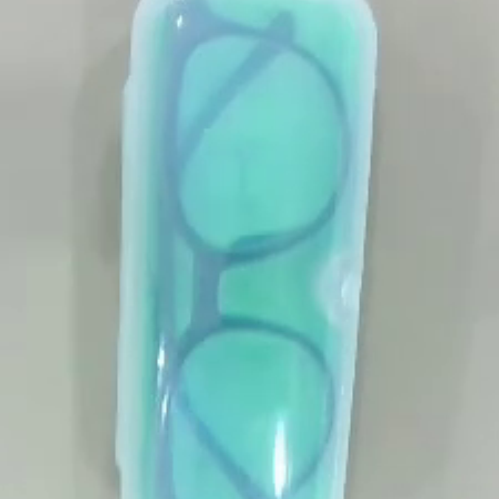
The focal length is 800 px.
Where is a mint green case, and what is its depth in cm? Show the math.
Pixel: (240, 273)
Edge pixels: (118, 266), (362, 280)
Size in pixels = √((362 - 118)² + (280 - 266)²) = 244 px
True size ≈ 6.5 cm
Distance = focal length × true size / size in pixels = 800 × 6.5 / 244 = 21.3 cm
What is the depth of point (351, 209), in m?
0.20
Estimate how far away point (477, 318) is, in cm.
22.6
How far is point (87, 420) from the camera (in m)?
0.23
